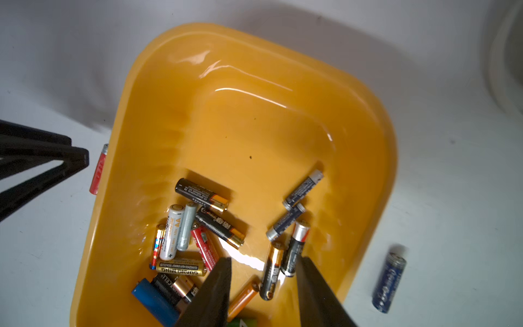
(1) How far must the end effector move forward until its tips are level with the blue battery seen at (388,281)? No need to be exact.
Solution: Looks like 4 centimetres.
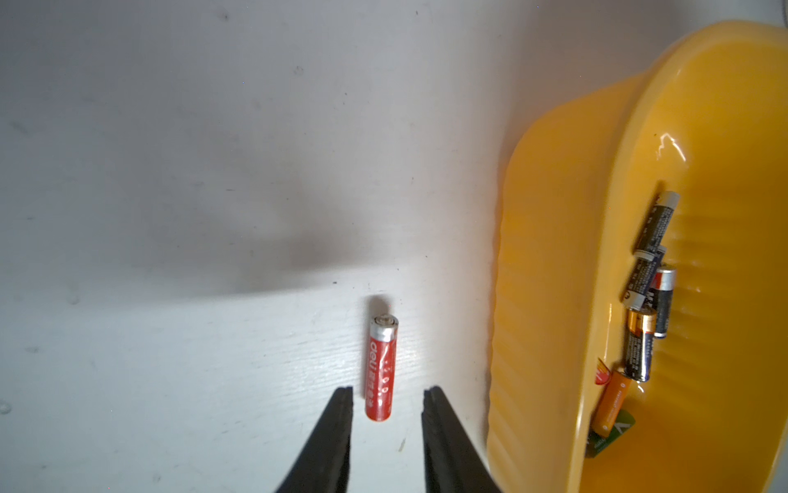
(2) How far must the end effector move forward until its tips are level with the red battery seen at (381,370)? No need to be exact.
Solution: Looks like 3 centimetres.
